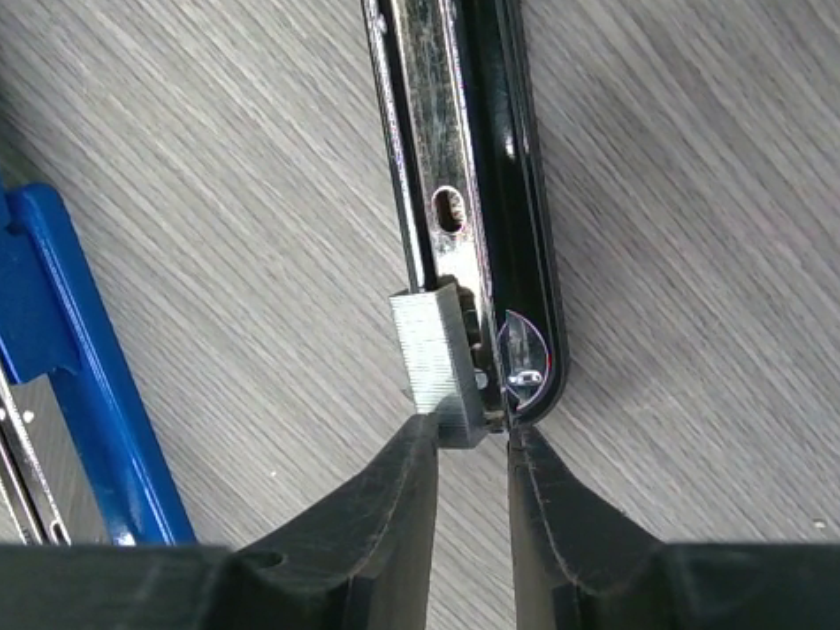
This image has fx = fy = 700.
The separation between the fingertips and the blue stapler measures 0.123 m.
